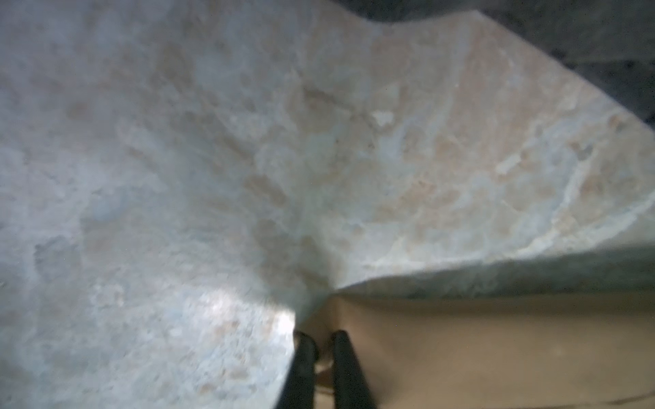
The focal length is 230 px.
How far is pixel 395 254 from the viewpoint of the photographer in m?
0.099

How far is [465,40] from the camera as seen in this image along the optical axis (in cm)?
7.9

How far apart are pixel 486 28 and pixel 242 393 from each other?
0.583ft

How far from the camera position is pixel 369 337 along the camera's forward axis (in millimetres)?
103

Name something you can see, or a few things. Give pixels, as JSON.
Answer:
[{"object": "tan cloth", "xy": [461, 347]}]

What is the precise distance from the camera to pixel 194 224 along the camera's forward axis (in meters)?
0.093

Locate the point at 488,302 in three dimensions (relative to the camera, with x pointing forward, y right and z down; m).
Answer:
(0.104, 0.075, 0.041)

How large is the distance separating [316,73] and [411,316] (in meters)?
0.101

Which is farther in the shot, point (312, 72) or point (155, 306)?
point (155, 306)

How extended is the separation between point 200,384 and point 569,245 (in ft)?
0.596

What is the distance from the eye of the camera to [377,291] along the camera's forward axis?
103 millimetres

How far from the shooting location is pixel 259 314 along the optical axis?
0.104 m

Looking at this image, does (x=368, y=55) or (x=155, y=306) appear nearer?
(x=368, y=55)

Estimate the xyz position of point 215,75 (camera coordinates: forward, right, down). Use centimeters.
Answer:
(8.0, -3.8, -4.3)

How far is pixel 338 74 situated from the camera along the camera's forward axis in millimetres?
81

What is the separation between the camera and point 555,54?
0.265 ft

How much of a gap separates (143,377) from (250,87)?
135 mm
